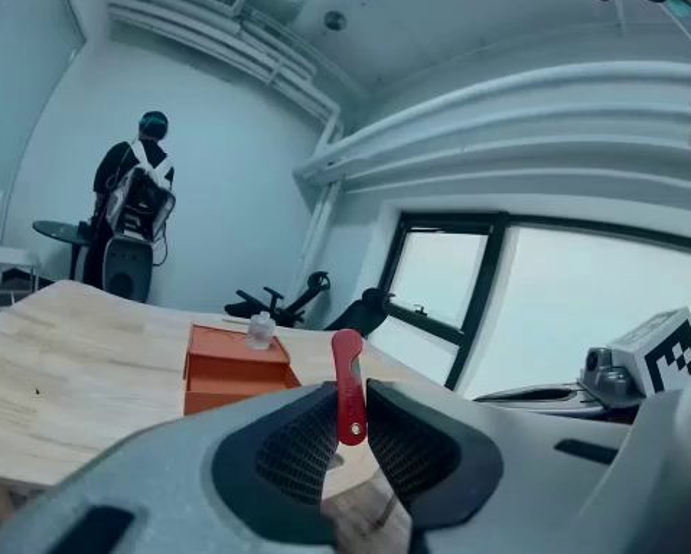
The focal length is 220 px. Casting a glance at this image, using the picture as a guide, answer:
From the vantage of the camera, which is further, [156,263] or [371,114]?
[371,114]

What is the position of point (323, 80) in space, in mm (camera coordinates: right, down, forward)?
(-244, -2299, 2017)

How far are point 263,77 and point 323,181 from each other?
1278 mm

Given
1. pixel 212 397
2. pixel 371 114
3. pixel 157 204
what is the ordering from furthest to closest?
pixel 371 114 → pixel 157 204 → pixel 212 397

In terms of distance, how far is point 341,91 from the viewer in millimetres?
2173

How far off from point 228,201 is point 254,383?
205.8 centimetres

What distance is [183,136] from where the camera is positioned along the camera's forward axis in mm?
1565

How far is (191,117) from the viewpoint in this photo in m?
1.553

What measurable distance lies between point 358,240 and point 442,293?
2.837 feet

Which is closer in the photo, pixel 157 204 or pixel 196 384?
pixel 196 384

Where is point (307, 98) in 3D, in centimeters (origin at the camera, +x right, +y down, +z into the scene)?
(-39.1, -188.6, 190.4)

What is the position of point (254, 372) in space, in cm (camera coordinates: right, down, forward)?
(-21.3, 22.7, 46.7)

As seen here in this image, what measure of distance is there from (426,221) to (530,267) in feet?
2.911

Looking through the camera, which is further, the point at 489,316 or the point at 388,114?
the point at 388,114

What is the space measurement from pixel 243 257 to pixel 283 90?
1.829 meters

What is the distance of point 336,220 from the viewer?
2332 mm

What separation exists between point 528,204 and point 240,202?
241.4 cm

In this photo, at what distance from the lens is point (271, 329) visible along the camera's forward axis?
0.536 m

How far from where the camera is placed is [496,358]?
1.157m

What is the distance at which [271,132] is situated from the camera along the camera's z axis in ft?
6.807

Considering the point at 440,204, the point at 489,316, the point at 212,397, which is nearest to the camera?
the point at 212,397

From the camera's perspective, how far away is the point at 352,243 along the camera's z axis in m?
2.016

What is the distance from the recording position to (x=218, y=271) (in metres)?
2.048
